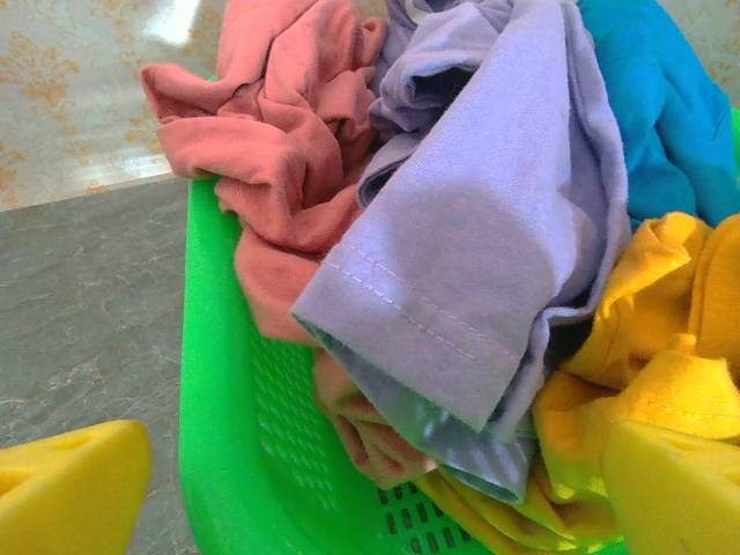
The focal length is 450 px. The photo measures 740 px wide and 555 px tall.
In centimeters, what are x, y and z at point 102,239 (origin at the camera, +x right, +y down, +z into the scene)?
(-21.0, -2.6, 34.6)

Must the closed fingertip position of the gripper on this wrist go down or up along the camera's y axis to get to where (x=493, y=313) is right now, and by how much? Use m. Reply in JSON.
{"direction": "up", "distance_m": 0.026}

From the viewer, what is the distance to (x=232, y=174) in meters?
0.169

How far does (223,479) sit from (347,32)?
0.219m

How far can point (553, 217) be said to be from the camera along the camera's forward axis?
117 millimetres

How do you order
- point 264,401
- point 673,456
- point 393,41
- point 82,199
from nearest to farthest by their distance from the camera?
point 673,456
point 264,401
point 393,41
point 82,199

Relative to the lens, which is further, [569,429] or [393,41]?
[393,41]

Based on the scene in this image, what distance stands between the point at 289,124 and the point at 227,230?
0.203 ft

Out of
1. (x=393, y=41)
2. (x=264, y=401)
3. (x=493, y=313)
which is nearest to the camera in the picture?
(x=493, y=313)

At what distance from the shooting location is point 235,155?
17.0cm

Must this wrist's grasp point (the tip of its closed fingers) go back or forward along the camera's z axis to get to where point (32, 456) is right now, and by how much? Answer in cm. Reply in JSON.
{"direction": "back", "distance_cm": 1.9}

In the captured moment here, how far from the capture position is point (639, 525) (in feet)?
0.266

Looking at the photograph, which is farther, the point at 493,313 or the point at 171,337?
the point at 171,337

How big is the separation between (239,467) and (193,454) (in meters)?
0.012

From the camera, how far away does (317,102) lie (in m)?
0.212

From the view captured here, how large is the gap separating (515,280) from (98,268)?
0.312 metres

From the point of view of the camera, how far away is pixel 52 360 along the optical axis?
0.848 feet

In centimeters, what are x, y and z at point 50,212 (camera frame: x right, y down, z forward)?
(-27.7, -5.3, 38.2)

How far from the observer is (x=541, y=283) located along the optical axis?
109 mm

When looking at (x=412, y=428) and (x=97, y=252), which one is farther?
(x=97, y=252)

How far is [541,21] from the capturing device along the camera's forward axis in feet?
0.468

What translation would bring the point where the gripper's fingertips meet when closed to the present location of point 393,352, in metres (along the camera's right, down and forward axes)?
(0.004, -0.017, 0.010)

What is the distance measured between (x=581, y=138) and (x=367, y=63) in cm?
14.1

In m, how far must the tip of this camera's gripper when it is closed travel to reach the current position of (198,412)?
0.051

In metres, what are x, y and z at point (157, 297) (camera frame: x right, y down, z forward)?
(-0.141, 0.016, 0.293)

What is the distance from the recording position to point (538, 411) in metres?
0.120

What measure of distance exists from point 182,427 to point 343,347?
0.047m
